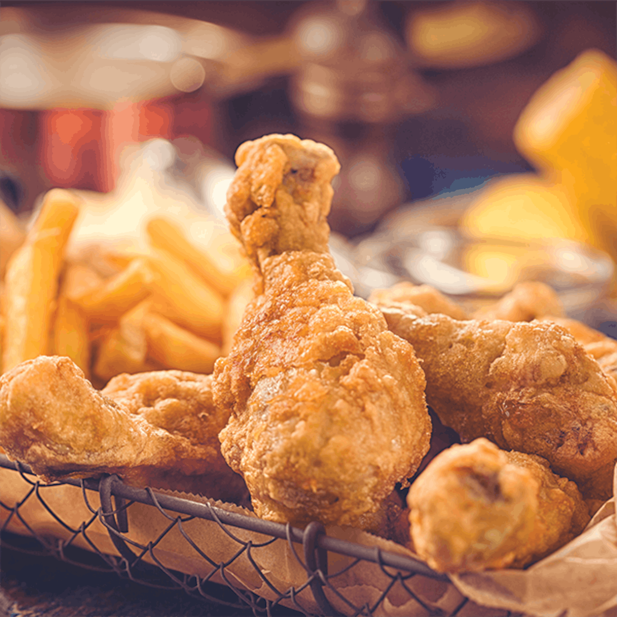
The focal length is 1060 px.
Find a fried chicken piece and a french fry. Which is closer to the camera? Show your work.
Fried chicken piece: at (312, 357), depth: about 30.4 cm
French fry: at (73, 316), depth: about 41.2 cm
Depths: 30.4 < 41.2
Closer: fried chicken piece
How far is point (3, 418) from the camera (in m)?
0.301
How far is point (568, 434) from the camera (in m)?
0.315
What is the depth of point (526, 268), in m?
0.608
